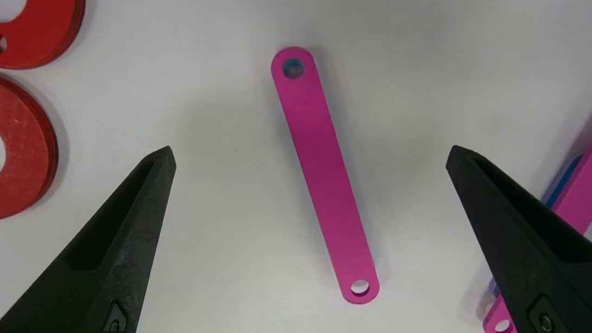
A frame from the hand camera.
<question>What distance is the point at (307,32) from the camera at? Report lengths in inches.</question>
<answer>roughly 6.5 inches</answer>
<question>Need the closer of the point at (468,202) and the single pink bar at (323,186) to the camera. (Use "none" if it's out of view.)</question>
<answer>the point at (468,202)</answer>
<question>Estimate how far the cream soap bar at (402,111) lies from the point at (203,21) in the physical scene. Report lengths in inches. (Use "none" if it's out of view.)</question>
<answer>none</answer>
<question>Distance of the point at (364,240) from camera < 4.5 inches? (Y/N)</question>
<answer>N</answer>
